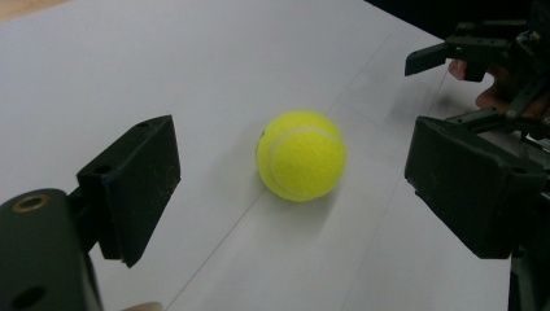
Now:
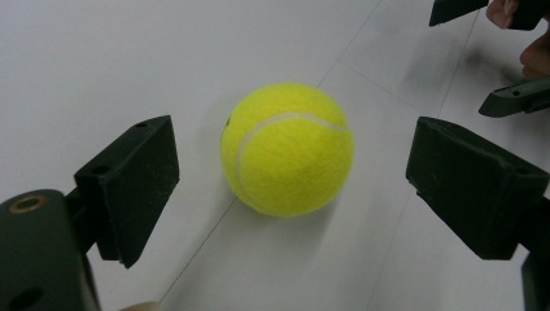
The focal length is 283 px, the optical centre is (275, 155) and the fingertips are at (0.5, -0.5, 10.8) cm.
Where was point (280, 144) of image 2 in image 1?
[299, 145]
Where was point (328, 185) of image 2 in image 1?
[329, 174]
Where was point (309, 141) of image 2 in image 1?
[316, 144]
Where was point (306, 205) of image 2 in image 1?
[314, 187]
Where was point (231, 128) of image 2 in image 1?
[266, 137]
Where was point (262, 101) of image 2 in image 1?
[287, 120]
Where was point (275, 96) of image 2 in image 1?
[295, 117]
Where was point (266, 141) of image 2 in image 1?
[290, 143]
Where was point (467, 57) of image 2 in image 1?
[439, 101]
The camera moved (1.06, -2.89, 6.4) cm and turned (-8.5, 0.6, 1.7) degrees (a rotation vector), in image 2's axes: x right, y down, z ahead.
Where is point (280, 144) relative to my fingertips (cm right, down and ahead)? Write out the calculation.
Same point in image 1: (299, 145)
Lens distortion: small
Without the rotation = (299, 145) rotated by (8.5, -0.6, -1.7) degrees = (295, 102)
Parallax in y = 102 − 144 = -42 px
Pixels from centre = 102 − 155 = -53 px
Depth = (focal length × move down − pixels from centre × move ahead) / parallax = (283 × (-2.89) − (-53) × 6.4) / (-42) = (-817.87 − (-339.2)) / (-42) = -478.67 / (-42) = 11.4 cm
Right of the camera = (x − centre x) × depth / focal length = (280 − 275) × 11.4 / 283 = 0.2 cm
Down from the camera = (y − centre y) × depth / focal length = (144 − 155) × 11.4 / 283 = -0.4 cm
Offset = (right, down, depth) − fingertips = (0.2, -0.4, 11.4) − (0.5, -0.5, 10.8) = (-0.3, 0.1, 0.6) cm
Would closing now pinch that exact spot? maybe
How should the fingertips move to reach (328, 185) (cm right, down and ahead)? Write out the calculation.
Same point in image 1: (329, 174)
Lens distortion: small
Without the rotation = (329, 174) rotated by (8.5, -0.6, -1.7) degrees = (326, 130)
Parallax in y = 130 − 185 = -55 px
Pixels from centre = 130 − 155 = -25 px
Depth = (focal length × move down − pixels from centre × move ahead) / parallax = (283 × (-2.89) − (-25) × 6.4) / (-55) = (-817.87 − (-160)) / (-55) = -657.87 / (-55) = 12.0 cm
Right of the camera = (x − centre x) × depth / focal length = (328 − 275) × 12.0 / 283 = 2.2 cm
Down from the camera = (y − centre y) × depth / focal length = (185 − 155) × 12.0 / 283 = 1.3 cm
Offset = (right, down, depth) − fingertips = (2.2, 1.3, 12.0) − (0.5, -0.5, 10.8) = (1.7, 1.8, 1.2) cm
Would closing now pinch that exact spot? no
